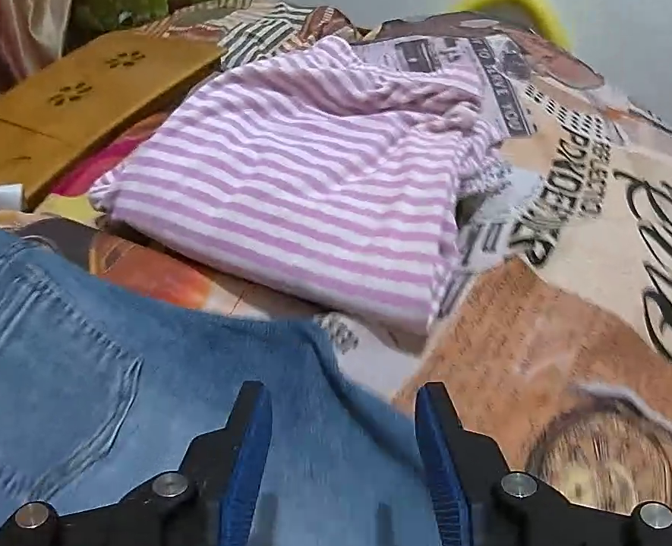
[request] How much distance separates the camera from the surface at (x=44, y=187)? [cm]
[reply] About 51.3 cm
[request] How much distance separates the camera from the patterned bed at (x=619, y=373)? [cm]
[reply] About 28.7 cm
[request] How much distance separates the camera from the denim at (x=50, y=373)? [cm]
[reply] About 23.2 cm
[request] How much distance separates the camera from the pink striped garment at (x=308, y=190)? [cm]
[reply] About 32.5 cm
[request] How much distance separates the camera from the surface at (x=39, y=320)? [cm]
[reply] About 24.8 cm
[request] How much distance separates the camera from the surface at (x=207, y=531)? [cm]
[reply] About 6.6 cm
